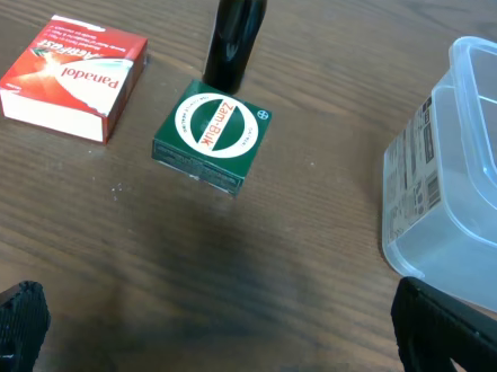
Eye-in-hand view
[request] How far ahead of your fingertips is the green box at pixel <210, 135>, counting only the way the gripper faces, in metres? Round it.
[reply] 0.15 m.
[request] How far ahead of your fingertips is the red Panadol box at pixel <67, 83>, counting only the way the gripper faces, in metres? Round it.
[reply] 0.16 m.
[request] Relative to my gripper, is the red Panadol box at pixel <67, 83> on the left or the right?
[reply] Left.
